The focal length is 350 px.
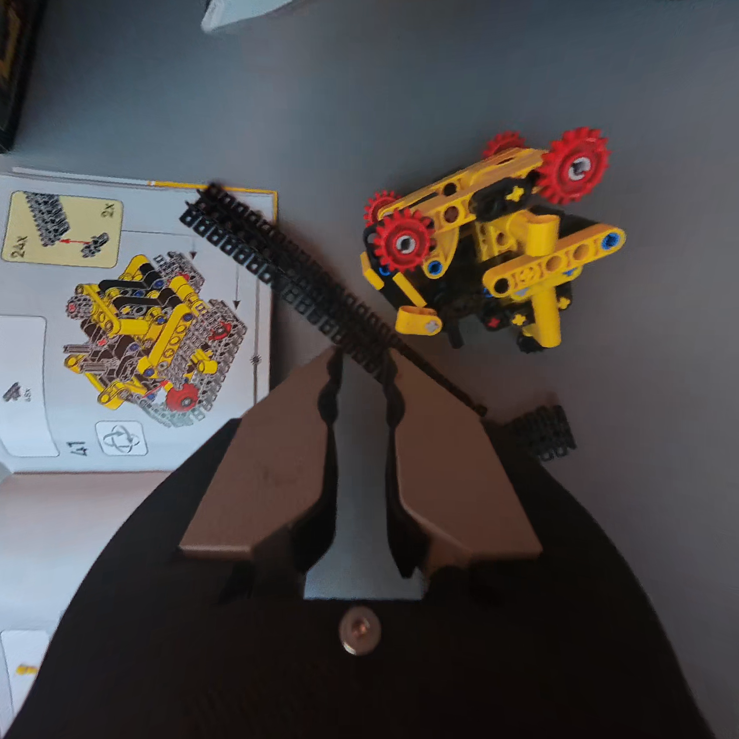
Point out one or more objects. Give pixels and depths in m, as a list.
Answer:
- grey table [398, 78]: 0.161 m
- open instruction booklet [121, 318]: 0.132 m
- long black track strip [289, 277]: 0.147 m

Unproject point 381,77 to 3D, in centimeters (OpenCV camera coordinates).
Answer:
(0.5, -12.7, 16.0)

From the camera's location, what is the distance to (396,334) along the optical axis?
0.160m

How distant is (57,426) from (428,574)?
0.140 metres

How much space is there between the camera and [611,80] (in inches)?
6.92

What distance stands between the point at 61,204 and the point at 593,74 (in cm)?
24.0

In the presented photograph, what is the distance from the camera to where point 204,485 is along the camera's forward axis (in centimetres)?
7.4

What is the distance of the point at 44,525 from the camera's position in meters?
0.126

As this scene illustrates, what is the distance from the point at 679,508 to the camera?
0.180 metres

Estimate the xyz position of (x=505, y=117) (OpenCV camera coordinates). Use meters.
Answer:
(0.062, -0.115, 0.168)

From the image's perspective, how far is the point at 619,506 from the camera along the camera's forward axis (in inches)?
6.91

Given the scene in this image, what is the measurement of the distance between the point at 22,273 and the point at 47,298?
0.042 feet

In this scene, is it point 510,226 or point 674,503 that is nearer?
point 510,226

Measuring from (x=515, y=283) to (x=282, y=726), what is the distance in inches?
4.52

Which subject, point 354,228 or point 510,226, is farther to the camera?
point 354,228

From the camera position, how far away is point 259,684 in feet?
0.140

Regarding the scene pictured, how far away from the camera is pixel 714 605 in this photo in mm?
182

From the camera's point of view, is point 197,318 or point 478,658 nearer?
point 478,658
